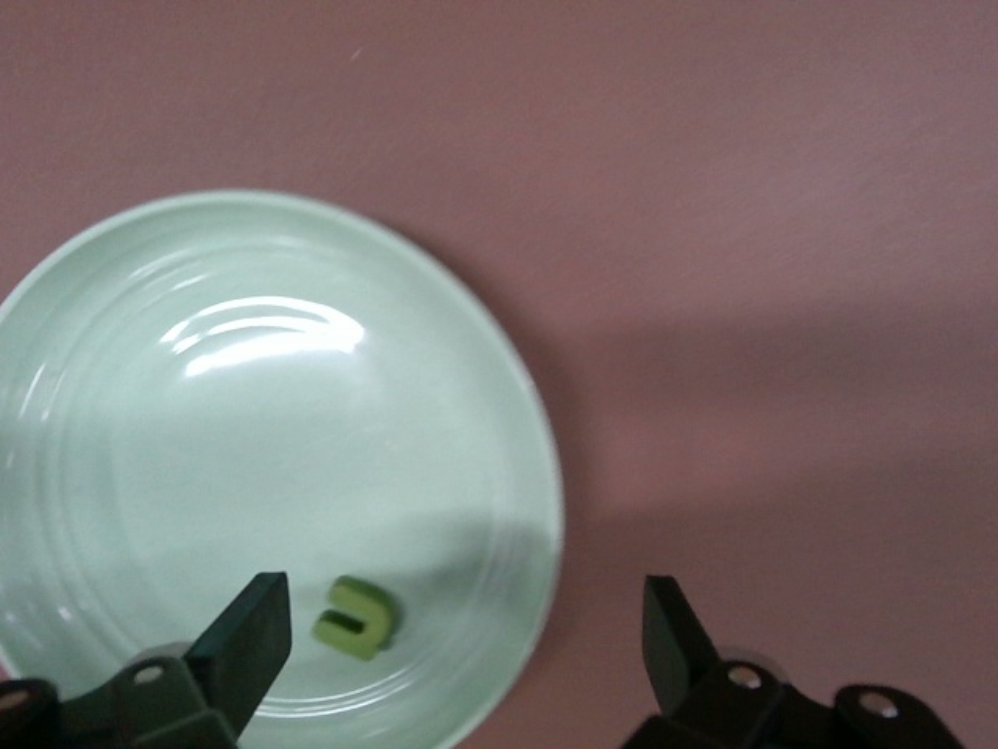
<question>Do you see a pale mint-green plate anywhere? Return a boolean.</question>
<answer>true</answer>
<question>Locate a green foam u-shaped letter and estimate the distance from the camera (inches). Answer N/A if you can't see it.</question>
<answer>column 359, row 617, 8.2in</answer>
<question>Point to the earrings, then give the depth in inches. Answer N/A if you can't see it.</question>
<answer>N/A</answer>
